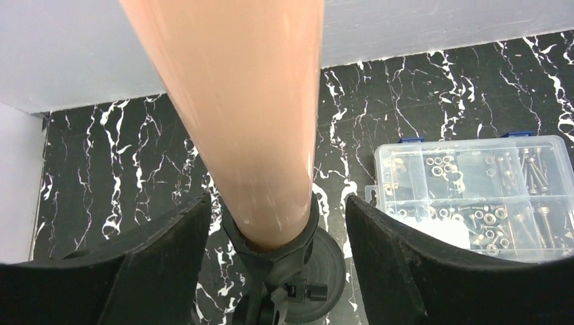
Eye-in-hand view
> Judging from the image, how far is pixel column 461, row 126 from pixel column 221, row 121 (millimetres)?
400
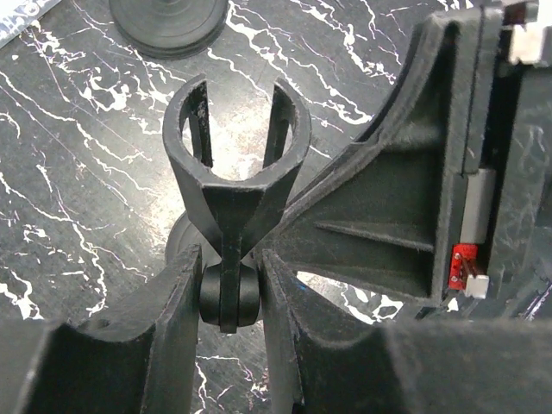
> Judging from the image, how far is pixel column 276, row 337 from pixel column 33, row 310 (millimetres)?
299
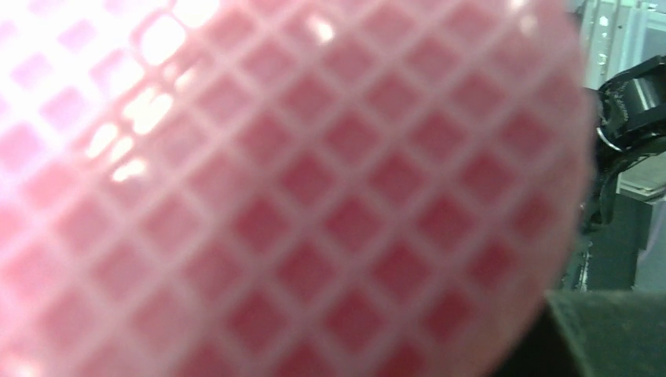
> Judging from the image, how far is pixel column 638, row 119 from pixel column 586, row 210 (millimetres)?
131
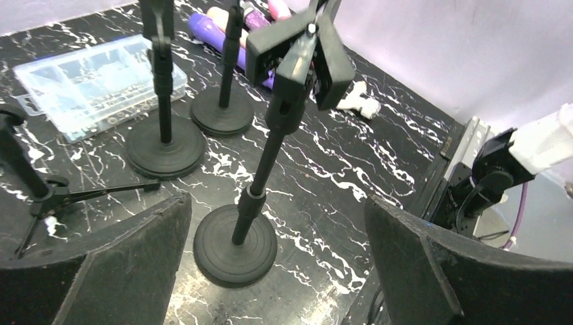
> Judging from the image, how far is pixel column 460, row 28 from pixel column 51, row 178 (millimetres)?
784
